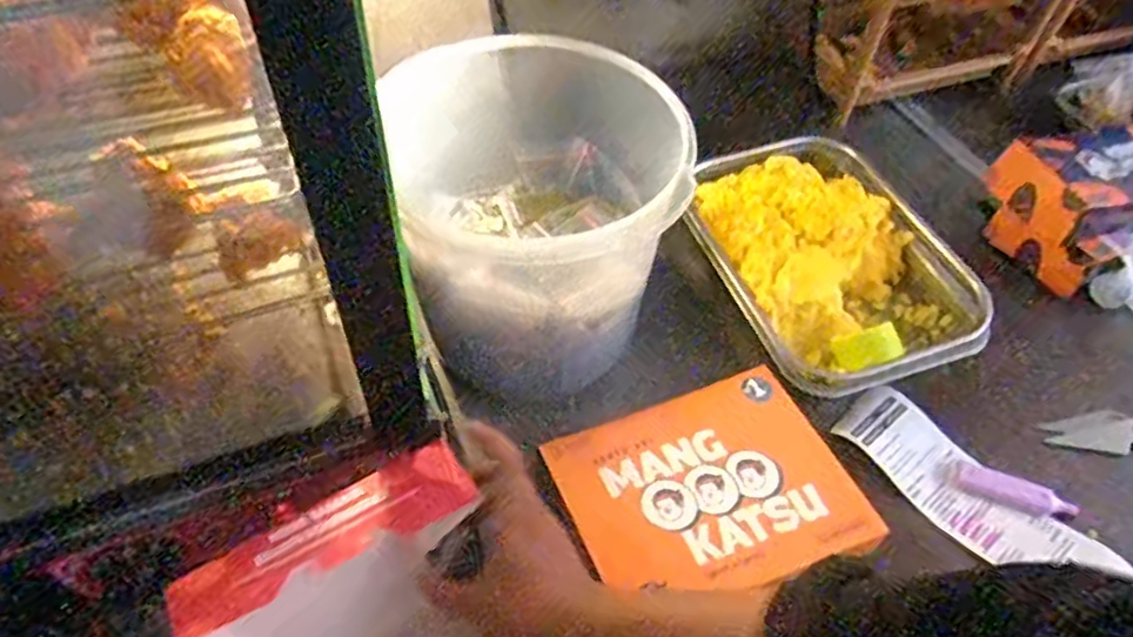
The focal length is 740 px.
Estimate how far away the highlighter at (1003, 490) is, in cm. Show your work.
Opposite edges: (944, 468), (1079, 513)
True span: about 11.9 cm
Apparent span = sqrt((1079 - 944)^2 + (513 - 468)^2) = 142 px
Distance from the camera = focal length * true span / apparent span = 740 * 11.9 / 142 = 62.0 cm
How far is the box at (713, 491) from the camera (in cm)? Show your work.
Opposite edges: (581, 540), (830, 449)
True span: about 20.9 cm
Apparent span = sqrt((830 - 581)^2 + (540 - 449)^2) = 265 px
Distance from the camera = focal length * true span / apparent span = 740 * 20.9 / 265 = 58.4 cm
